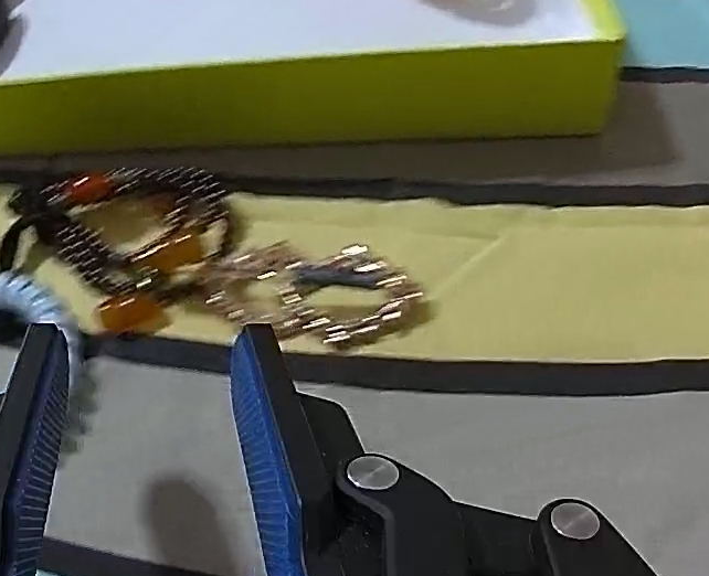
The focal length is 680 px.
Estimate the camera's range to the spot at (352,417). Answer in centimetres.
14.3
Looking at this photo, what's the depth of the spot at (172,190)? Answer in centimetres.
17.0
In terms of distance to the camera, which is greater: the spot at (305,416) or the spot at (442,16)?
spot at (442,16)
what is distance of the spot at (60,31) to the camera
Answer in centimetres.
21.8
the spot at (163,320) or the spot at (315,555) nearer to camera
spot at (315,555)
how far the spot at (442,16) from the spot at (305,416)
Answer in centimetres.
16.4
